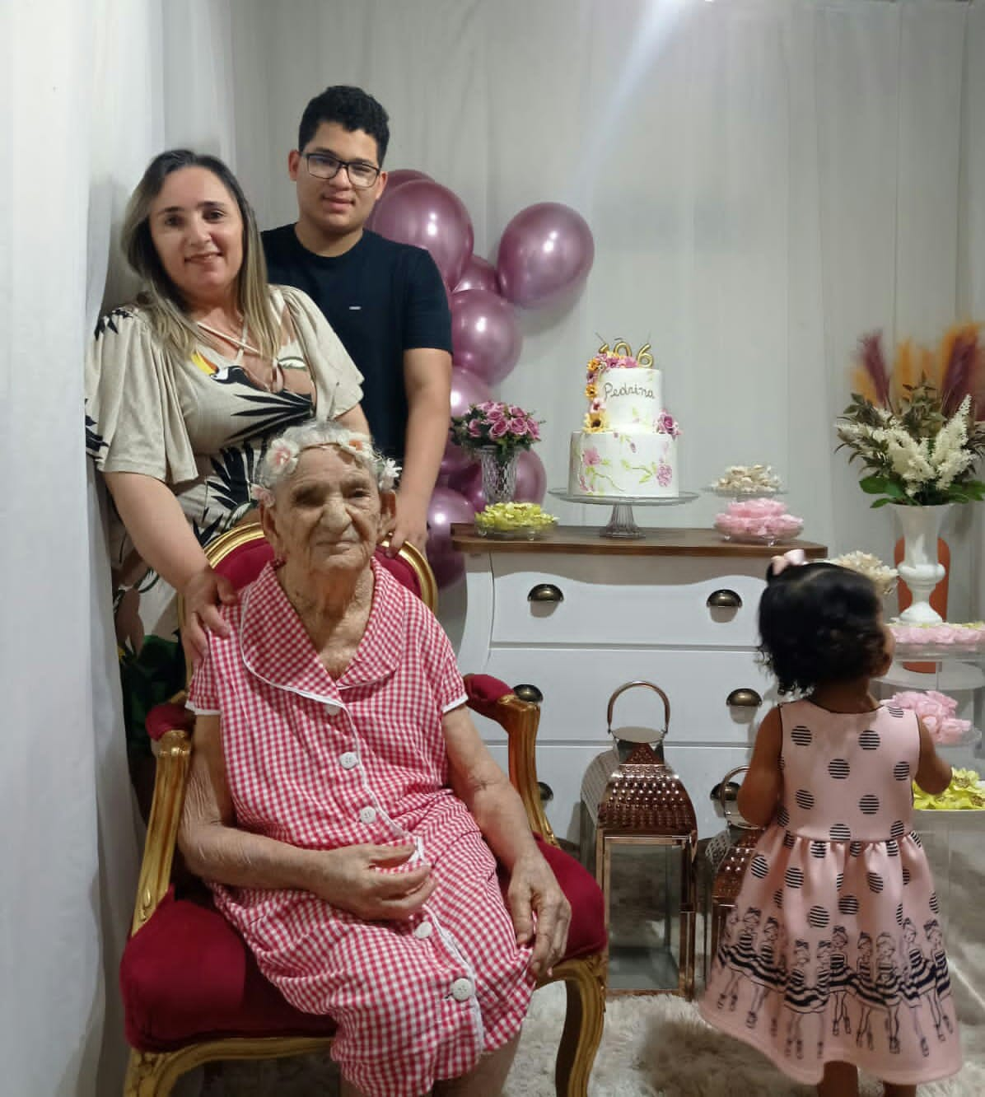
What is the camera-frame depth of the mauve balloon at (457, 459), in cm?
337.3
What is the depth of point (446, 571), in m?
3.287
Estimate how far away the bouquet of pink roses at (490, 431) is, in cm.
305.9
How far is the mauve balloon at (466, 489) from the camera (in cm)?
339.1
